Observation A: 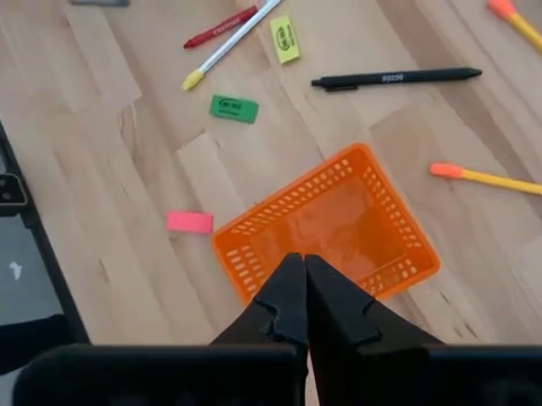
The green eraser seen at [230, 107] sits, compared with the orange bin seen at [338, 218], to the left in the photo.
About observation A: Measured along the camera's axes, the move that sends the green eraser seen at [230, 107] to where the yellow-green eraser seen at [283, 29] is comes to 2.1 inches to the right, 2.9 inches up and 0.5 inches back.
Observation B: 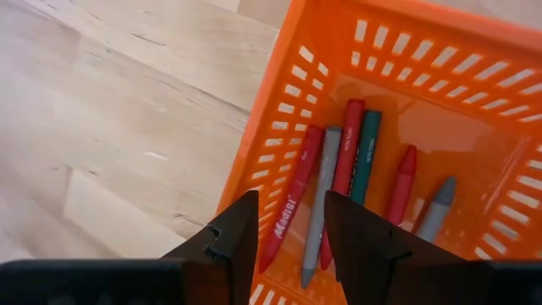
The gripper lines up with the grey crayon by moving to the right.
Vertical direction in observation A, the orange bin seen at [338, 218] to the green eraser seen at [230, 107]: up.
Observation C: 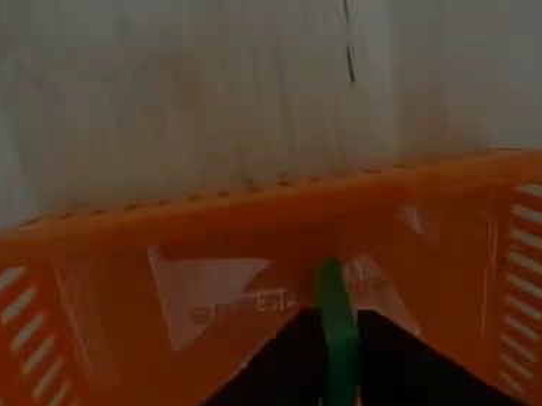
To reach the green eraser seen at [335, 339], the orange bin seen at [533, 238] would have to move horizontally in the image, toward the left.
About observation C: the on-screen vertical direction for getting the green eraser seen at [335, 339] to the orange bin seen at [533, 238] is up
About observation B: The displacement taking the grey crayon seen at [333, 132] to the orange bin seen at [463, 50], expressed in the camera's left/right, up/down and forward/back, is 1.0 inches to the right, 0.8 inches up and 2.1 inches back.
